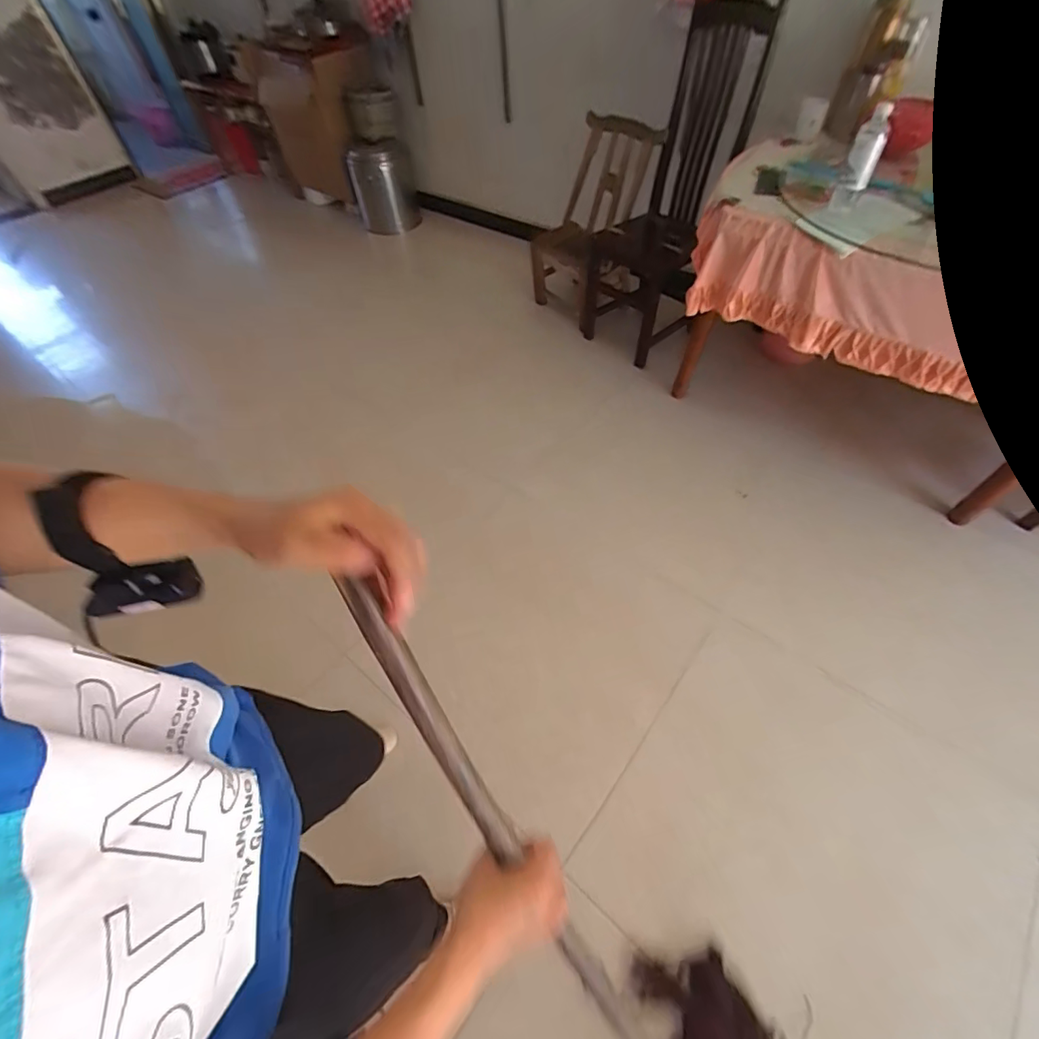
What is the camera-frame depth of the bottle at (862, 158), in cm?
106.4
